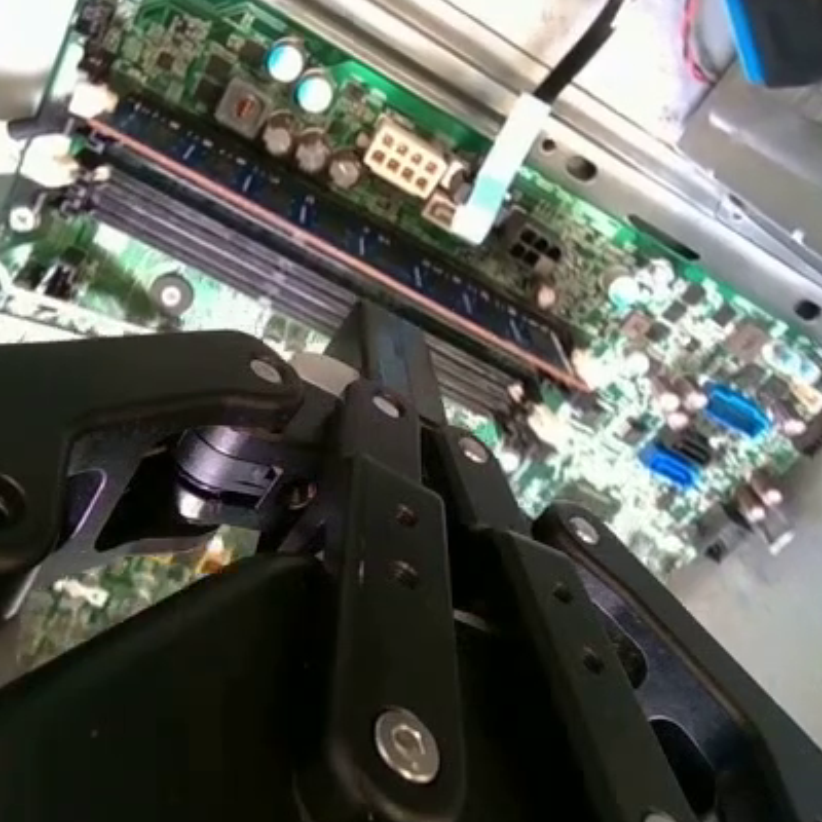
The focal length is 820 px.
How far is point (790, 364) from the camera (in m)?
0.24
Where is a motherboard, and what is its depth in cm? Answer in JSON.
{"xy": [259, 181], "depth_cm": 19.4}
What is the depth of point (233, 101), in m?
0.20
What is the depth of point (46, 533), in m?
0.07
